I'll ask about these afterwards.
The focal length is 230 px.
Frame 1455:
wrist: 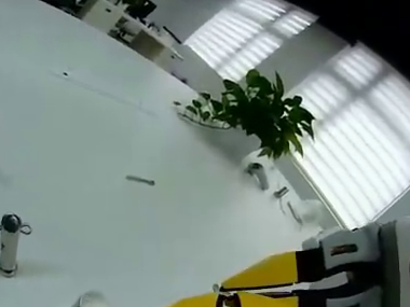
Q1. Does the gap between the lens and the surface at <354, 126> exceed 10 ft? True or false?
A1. false

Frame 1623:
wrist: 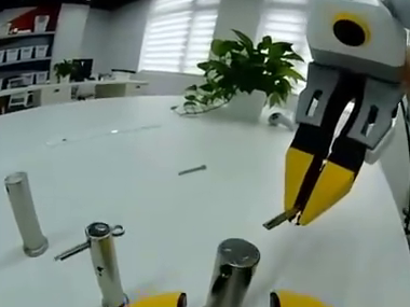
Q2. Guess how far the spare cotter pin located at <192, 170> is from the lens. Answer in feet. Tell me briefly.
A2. 1.1 ft, roughly.

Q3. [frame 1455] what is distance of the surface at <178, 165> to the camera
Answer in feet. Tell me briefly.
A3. Roughly 1.5 ft from the viewpoint.

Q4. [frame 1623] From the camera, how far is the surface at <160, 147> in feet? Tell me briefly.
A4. About 1.4 ft from the camera.

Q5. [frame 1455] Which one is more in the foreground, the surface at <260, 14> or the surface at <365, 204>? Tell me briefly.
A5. The closer one is the surface at <365, 204>.

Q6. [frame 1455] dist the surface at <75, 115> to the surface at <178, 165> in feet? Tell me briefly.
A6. Close to 0.8 ft.

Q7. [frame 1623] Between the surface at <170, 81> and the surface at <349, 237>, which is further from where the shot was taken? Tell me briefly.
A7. The surface at <170, 81> is the more distant one.

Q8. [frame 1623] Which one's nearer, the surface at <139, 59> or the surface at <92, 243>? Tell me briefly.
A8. I'd say the surface at <92, 243>.

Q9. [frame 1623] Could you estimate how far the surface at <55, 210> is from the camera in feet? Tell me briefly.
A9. Maybe 0.6 ft.

